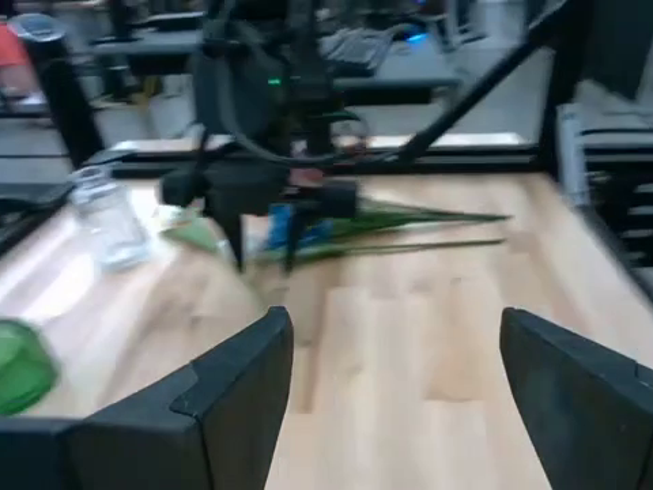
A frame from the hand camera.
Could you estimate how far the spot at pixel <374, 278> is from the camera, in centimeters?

47.8 centimeters or so.

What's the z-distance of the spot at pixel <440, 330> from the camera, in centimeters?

Estimated at 40.4 centimeters.

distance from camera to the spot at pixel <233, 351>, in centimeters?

It's 8.1 centimeters away.

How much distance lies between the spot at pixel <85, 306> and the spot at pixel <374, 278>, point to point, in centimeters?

Looks like 30.4 centimeters.

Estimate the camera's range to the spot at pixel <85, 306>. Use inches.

Looks like 18.7 inches.

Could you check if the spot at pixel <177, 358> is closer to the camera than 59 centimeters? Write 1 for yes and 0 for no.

1

